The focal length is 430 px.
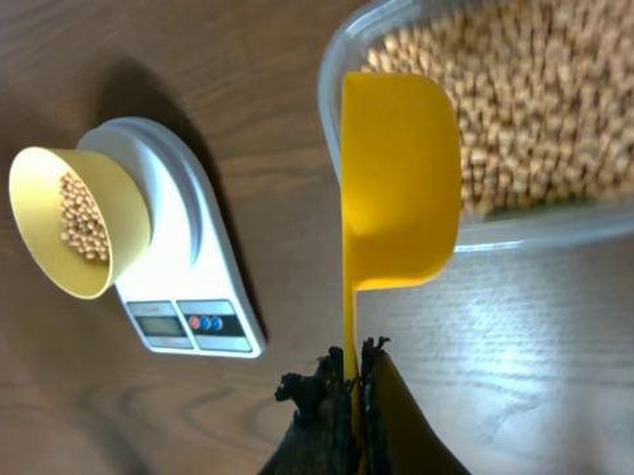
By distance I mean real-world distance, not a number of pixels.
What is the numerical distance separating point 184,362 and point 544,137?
400 mm

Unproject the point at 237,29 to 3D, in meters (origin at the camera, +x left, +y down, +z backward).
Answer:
(0.055, -0.144, -0.298)

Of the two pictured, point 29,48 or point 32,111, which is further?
point 32,111

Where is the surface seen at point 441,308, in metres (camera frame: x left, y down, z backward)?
(-0.086, 0.049, -0.291)

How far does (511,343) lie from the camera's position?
275 millimetres

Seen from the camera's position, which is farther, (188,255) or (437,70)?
(188,255)

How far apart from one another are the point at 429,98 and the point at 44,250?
1.216ft

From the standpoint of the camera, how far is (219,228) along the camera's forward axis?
34.5 cm

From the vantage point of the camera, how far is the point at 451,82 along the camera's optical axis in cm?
19.8

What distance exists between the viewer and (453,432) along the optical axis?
32.0 cm

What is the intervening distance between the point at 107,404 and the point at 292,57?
50.4 centimetres

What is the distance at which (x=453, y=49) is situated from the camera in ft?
0.639

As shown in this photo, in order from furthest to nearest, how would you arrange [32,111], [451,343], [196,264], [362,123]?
[32,111] → [196,264] → [451,343] → [362,123]

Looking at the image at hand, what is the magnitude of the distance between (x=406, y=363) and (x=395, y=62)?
0.216 meters

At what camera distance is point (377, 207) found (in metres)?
0.099

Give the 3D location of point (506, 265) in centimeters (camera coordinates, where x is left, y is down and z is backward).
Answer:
(-11.8, 1.8, -26.0)

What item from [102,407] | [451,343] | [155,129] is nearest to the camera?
[451,343]

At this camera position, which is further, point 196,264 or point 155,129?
point 196,264

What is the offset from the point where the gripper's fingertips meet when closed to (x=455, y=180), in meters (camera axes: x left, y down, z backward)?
(-0.028, -0.048, -0.007)

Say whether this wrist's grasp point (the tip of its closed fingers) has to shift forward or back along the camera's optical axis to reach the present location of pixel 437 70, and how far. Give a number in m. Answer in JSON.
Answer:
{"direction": "forward", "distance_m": 0.105}

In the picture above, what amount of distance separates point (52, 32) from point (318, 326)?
0.349 m

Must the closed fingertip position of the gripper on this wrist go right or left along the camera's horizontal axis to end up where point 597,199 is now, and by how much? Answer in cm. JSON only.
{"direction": "right", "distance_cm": 11.5}

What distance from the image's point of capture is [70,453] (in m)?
0.674

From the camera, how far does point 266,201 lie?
335mm

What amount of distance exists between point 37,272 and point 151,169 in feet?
1.037

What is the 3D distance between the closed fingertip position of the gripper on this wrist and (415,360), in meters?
0.238

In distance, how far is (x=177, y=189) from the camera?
0.324m
